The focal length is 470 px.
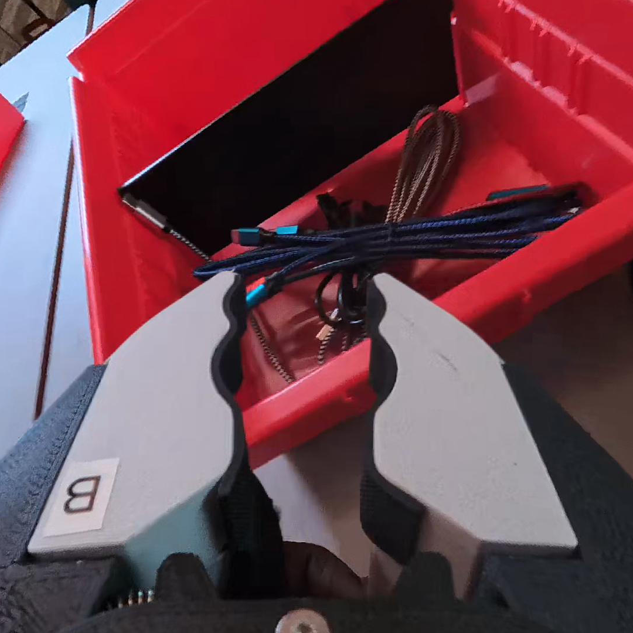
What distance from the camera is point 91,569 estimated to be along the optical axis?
0.060 meters

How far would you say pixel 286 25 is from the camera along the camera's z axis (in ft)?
1.099

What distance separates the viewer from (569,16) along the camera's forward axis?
168 mm

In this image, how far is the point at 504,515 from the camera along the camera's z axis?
6.8cm

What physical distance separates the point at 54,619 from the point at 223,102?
0.371 metres

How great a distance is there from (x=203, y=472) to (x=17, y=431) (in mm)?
325

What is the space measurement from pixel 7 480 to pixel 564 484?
0.284 feet

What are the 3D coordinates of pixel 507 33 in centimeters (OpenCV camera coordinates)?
(8.2, -12.2, 20.3)

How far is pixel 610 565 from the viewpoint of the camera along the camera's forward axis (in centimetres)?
6.2

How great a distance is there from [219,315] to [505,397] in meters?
0.067

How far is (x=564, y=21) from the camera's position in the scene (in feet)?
0.562

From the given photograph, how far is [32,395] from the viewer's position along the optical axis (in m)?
0.341

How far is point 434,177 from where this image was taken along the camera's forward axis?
9.99 inches

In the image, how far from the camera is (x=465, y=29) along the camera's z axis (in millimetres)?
236

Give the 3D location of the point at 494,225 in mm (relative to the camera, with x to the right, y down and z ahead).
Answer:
(79, -41, 211)

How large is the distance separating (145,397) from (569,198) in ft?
0.640

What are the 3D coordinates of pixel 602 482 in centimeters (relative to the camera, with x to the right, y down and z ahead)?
(4.4, 2.6, 7.4)
